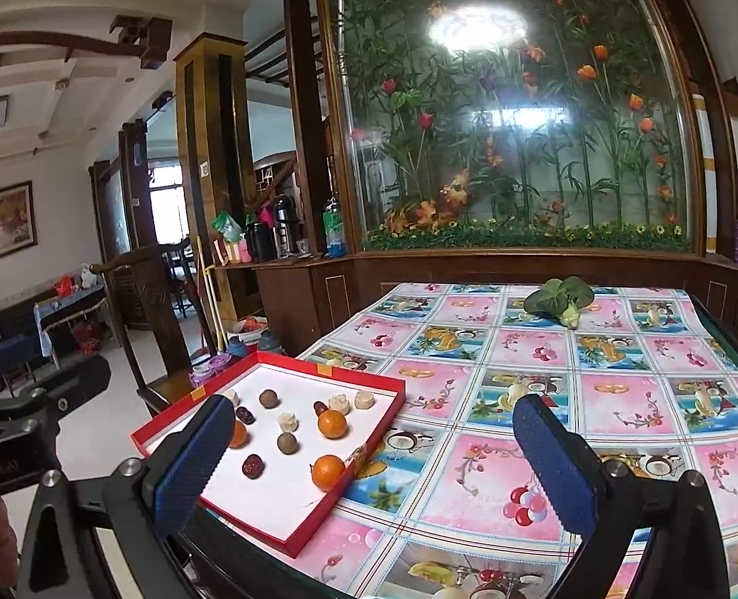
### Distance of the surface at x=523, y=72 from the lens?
107.0 cm

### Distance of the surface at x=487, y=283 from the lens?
135.9 cm

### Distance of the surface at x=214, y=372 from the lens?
67.8 cm

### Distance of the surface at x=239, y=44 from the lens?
183.0 cm

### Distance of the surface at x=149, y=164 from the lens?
404.7 cm

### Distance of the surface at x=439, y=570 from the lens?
17.2 cm

